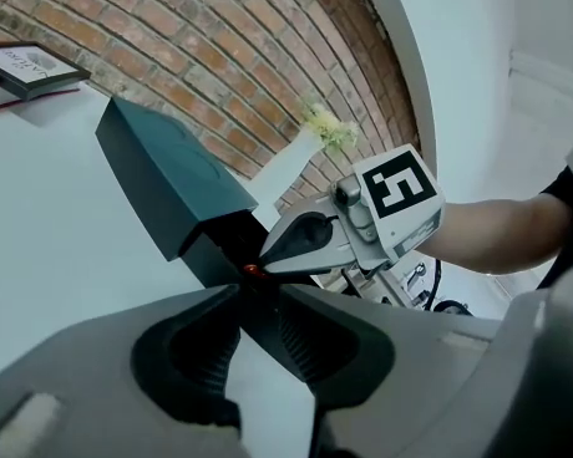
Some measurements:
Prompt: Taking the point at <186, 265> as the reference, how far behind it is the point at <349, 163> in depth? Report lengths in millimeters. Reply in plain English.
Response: Roughly 576 millimeters.

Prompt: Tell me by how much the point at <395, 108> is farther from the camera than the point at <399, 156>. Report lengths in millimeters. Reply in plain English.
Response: 503 millimeters.

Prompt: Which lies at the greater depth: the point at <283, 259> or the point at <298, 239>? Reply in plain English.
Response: The point at <298, 239> lies farther out.

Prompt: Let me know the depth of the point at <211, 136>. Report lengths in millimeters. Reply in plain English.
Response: I'd say 440 millimeters.

